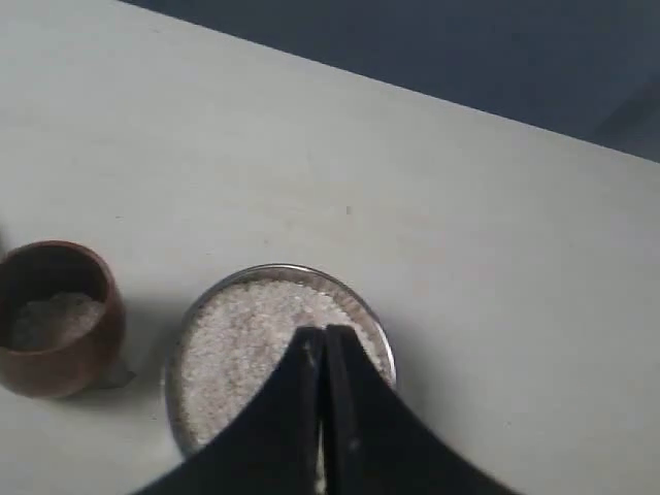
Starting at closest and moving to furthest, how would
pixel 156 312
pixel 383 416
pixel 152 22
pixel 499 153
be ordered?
pixel 383 416 < pixel 156 312 < pixel 152 22 < pixel 499 153

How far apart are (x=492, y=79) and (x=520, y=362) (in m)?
0.596

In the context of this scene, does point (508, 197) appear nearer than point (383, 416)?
No

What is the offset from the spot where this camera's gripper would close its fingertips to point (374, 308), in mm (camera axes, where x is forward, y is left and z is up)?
(288, -38, -35)

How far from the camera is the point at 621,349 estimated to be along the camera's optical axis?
456mm

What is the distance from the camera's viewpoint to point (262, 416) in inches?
3.07

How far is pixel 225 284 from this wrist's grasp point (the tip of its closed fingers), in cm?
20.2

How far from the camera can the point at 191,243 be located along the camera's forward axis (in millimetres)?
394

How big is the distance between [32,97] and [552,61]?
0.753 meters

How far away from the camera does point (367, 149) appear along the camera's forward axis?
1.635 feet

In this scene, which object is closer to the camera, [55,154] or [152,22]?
[55,154]

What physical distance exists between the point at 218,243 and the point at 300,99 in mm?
187

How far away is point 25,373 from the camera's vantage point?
261mm

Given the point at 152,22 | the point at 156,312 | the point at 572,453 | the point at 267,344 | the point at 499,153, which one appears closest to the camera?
the point at 267,344

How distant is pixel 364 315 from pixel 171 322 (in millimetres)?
136

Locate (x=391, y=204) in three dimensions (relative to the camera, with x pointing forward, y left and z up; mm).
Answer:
(470, -58, 20)

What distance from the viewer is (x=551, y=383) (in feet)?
1.370

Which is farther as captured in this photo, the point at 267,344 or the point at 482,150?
the point at 482,150

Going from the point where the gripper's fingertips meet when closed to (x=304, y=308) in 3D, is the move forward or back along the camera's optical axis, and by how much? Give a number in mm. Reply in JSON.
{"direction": "forward", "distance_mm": 212}

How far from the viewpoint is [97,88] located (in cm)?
44.6

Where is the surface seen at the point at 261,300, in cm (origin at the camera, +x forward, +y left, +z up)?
(32.3, 4.3, -4.8)

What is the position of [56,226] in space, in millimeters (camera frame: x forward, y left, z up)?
(372, 198, 0)

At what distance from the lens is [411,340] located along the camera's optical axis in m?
0.403

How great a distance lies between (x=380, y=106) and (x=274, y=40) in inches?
14.24

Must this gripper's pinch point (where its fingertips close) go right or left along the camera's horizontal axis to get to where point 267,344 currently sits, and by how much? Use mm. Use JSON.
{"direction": "left", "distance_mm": 37}

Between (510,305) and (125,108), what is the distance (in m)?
0.377

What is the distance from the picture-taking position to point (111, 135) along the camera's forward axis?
425 millimetres
